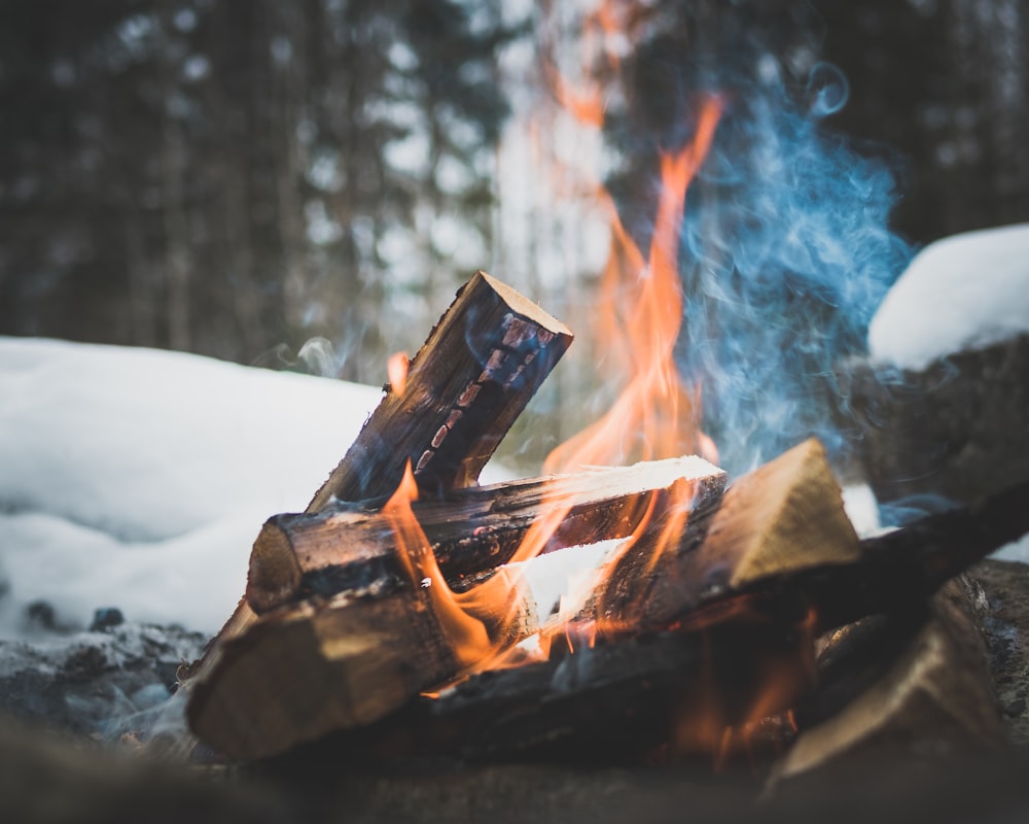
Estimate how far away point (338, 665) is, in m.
0.836
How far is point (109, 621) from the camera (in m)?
1.118
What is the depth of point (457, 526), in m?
0.950
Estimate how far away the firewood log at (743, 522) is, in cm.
87.8
